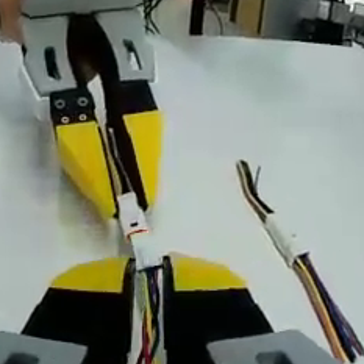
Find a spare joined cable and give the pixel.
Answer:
(293, 257)

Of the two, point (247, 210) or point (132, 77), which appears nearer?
point (132, 77)

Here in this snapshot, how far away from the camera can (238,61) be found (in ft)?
1.608

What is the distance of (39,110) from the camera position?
157 millimetres

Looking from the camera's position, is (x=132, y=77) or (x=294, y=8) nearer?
(x=132, y=77)

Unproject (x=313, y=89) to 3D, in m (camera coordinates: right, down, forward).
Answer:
(0.184, -0.118, 0.418)

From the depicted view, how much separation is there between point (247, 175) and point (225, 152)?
0.034m

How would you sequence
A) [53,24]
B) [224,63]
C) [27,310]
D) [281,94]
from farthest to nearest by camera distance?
1. [224,63]
2. [281,94]
3. [53,24]
4. [27,310]

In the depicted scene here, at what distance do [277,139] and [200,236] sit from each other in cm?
14.2

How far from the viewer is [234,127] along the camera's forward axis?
29.5cm

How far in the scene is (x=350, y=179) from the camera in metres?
0.241

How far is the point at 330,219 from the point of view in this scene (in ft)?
0.654

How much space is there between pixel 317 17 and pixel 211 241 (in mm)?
5124

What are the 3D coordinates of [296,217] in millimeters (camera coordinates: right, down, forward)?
(71, 25, 199)

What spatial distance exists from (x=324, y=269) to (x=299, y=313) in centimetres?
3.4

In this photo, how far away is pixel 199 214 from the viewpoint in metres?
0.194

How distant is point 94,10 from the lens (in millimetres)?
177

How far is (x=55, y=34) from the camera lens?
0.556 ft
